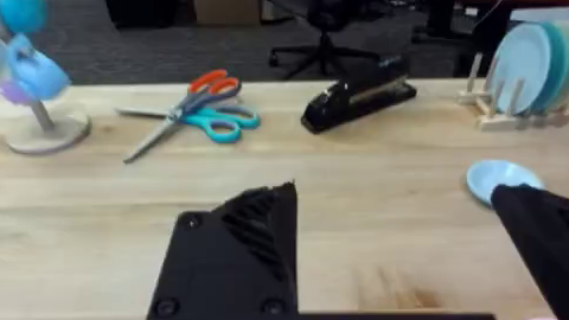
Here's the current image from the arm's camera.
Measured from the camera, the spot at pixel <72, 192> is 0.499 meters away.
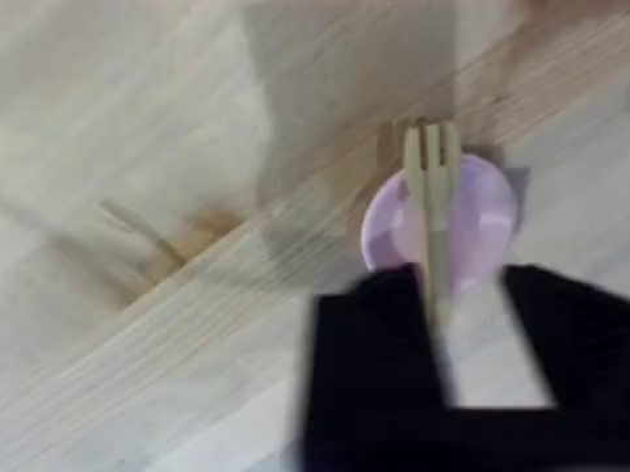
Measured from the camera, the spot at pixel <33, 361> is 0.253 meters away.
